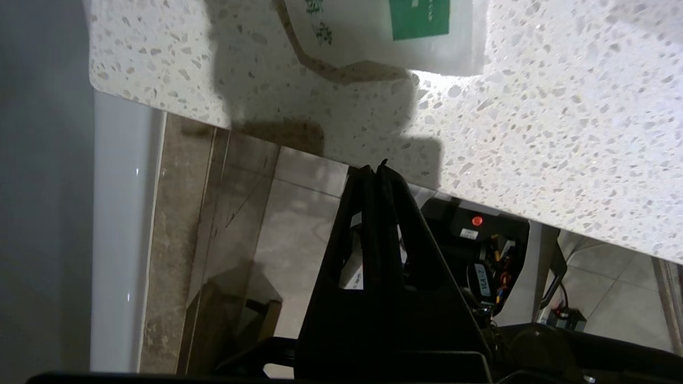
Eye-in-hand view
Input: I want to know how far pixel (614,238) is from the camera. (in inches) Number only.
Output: 8
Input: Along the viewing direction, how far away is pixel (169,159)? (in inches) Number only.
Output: 18
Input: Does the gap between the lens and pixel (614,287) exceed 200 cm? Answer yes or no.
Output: No
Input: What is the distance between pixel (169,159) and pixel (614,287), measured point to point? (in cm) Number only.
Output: 139
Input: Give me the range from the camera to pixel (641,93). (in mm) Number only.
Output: 164
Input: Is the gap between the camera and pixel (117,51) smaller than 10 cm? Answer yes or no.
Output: No
